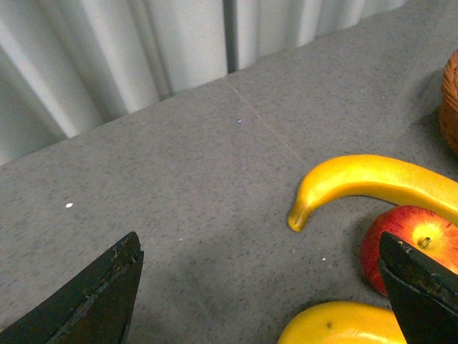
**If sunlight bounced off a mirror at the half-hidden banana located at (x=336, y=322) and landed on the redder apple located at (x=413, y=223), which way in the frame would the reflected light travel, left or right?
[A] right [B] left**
A

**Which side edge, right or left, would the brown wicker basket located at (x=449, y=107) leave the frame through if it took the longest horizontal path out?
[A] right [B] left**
B

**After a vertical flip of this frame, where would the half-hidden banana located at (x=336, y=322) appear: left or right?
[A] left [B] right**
B

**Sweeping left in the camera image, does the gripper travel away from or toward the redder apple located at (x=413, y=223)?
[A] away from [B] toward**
A

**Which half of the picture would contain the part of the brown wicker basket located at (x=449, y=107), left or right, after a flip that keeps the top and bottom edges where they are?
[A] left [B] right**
A

